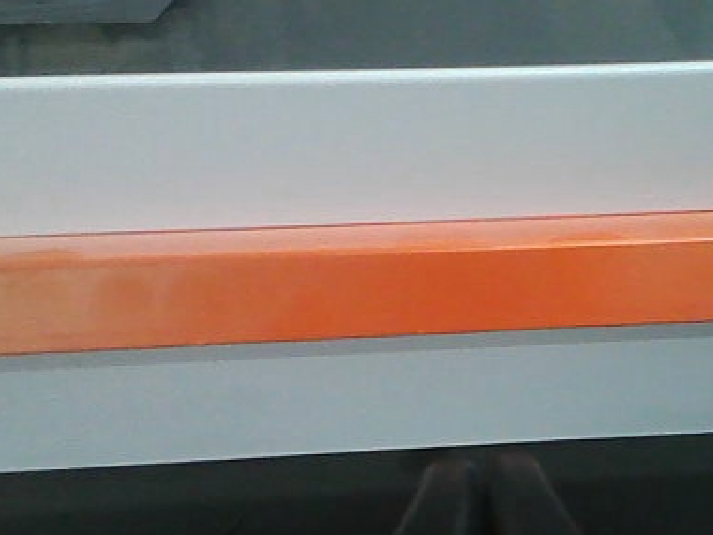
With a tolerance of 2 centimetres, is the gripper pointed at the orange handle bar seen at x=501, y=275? Yes
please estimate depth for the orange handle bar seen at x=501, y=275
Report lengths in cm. 21.2 centimetres
